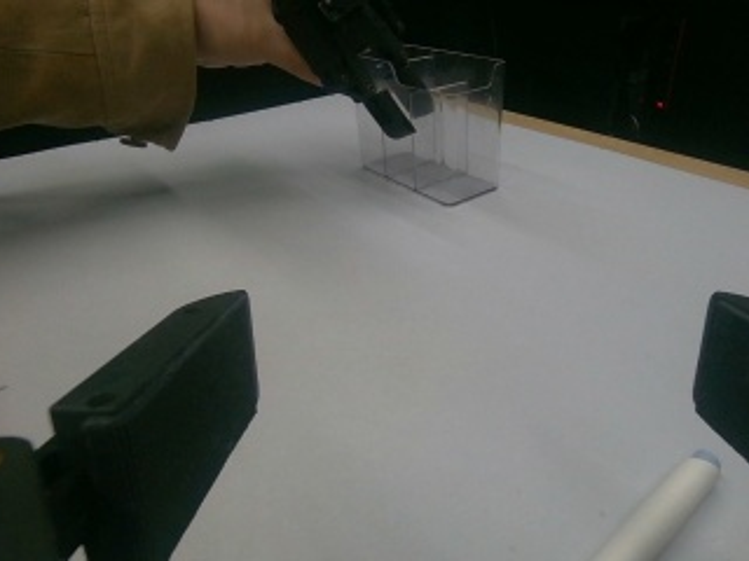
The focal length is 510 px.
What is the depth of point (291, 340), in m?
0.27
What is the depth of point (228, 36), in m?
0.38
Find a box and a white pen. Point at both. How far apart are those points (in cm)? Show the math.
Box: at (443, 160), depth ≈ 41.3 cm
White pen: at (656, 520), depth ≈ 16.7 cm
Difference across the image ≈ 18.6 cm
Depth difference = 41.3 − 16.7 = 24.6 cm
Straight-line distance = √(difference across the image² + depth difference²) = √(18.6² + 24.6²) = 30.8 cm
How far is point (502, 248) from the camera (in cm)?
34.8
